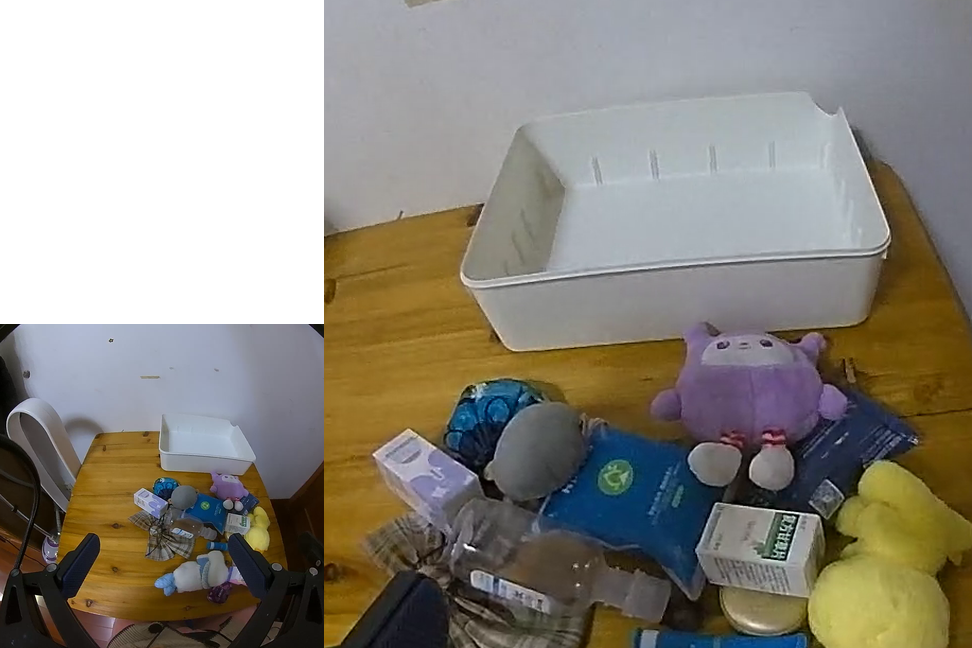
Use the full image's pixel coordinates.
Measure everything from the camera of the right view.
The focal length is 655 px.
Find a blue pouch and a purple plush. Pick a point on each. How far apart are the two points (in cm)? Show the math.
Blue pouch: at (631, 497), depth: about 38.9 cm
Purple plush: at (747, 391), depth: about 40.7 cm
Difference in the image plane: about 9.6 cm
Depth difference = 40.7 - 38.9 = 1.8 cm
Total distance = sqrt(difference in the image plane^2 + depth difference^2) = sqrt(9.6^2 + 1.8^2) = 9.8 cm
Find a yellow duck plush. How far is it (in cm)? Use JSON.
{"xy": [885, 581], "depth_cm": 33.8}
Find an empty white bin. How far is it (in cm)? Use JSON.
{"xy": [683, 231], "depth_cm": 57.4}
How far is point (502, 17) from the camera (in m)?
0.49
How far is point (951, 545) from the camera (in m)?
0.37
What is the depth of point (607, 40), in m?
0.52
